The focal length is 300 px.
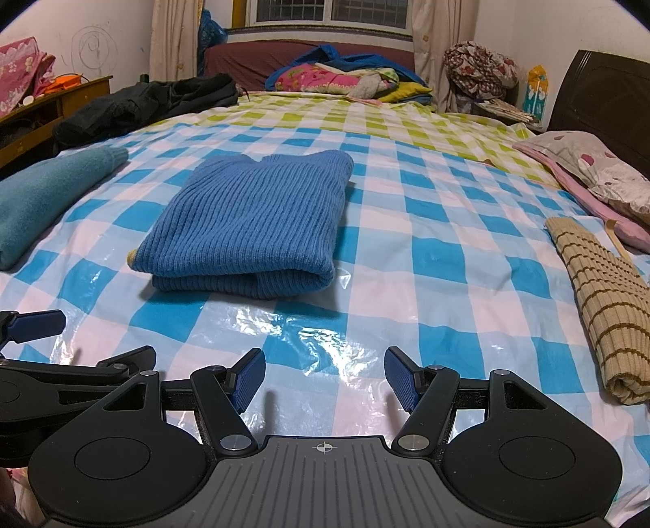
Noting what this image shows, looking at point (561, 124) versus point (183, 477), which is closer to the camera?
point (183, 477)

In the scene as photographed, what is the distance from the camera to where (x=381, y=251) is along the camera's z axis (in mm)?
285

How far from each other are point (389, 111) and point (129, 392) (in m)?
1.087

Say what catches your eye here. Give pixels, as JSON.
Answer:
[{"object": "flowered pillow", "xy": [601, 171]}]

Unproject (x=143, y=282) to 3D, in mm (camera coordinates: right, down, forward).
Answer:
(-164, 2, 237)

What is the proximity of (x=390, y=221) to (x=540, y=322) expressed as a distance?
19.0cm

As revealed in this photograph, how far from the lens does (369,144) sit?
22.58 inches

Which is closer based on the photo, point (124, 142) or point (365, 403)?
point (365, 403)

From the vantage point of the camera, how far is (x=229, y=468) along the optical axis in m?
0.048

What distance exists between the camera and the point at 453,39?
4.861 ft

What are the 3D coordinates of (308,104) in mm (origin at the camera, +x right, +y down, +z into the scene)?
(-63, -626, 948)

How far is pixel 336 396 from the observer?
17.8 centimetres

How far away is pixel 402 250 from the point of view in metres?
0.289

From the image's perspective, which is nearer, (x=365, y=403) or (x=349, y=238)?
(x=365, y=403)

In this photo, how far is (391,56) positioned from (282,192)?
6.928 feet

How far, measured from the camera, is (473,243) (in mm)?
305

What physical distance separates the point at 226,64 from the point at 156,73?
1.839 feet

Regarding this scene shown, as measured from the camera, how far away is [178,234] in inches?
8.88
